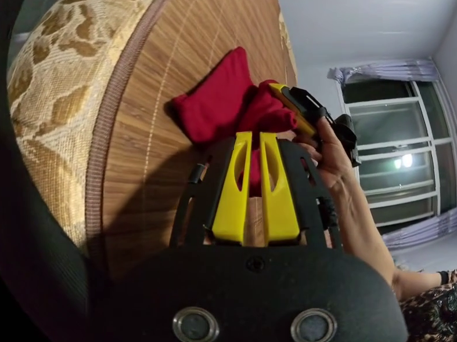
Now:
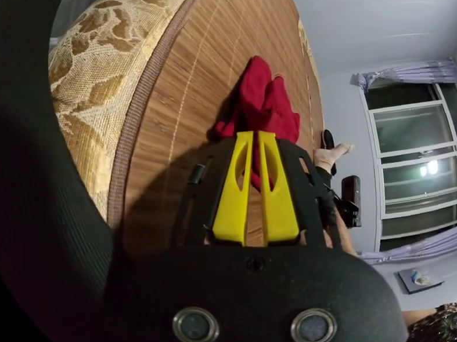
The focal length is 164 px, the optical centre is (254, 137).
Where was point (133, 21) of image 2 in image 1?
[100, 19]
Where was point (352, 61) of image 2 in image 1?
[330, 55]
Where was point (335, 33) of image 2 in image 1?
[315, 27]
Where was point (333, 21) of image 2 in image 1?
[314, 15]
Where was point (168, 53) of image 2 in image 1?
[138, 54]
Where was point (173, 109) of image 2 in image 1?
[146, 121]
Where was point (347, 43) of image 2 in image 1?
[326, 38]
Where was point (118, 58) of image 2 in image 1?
[81, 65]
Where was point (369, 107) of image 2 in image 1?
[345, 101]
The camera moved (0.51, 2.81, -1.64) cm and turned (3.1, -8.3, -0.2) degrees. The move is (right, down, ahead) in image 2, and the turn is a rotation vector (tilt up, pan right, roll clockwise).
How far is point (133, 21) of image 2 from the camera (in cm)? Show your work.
Match in image 1: (100, 19)
Lens distortion: too large to triangulate
Depth by eye ≈ 16.0 cm
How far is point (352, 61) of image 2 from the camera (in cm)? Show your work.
Match in image 1: (330, 55)
Lens distortion: too large to triangulate
Depth by eye ≈ 312.5 cm
